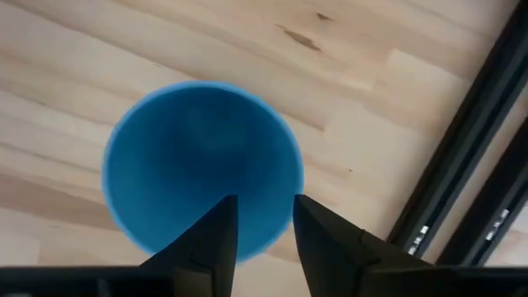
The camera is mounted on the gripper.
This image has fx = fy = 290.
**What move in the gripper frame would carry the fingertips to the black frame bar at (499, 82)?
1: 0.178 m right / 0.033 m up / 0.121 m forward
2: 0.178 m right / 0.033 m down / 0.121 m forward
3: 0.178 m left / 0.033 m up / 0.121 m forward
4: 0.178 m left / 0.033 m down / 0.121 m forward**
1

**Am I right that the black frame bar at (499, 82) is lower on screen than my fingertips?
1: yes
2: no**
2

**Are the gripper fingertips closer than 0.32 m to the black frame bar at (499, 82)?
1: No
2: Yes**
2

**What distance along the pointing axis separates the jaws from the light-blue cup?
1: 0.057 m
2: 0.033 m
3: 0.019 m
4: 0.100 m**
4

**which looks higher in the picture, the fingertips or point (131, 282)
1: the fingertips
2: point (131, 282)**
1

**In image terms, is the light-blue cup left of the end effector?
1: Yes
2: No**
1

